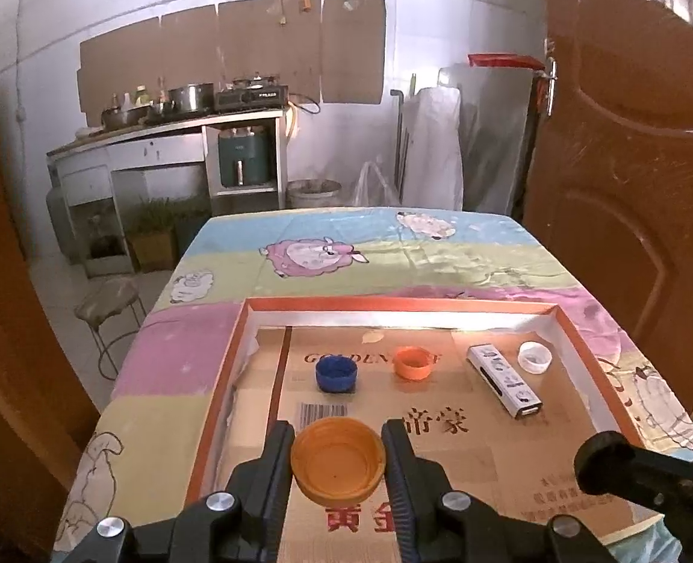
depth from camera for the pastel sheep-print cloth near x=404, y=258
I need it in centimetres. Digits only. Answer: 46
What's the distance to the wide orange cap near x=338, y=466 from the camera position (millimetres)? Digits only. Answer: 104
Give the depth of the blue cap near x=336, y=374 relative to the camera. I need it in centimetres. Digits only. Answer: 26
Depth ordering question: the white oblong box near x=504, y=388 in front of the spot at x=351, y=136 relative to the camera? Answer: yep
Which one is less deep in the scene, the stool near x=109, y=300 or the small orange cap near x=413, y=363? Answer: small orange cap
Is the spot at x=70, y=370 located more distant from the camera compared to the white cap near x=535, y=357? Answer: nope
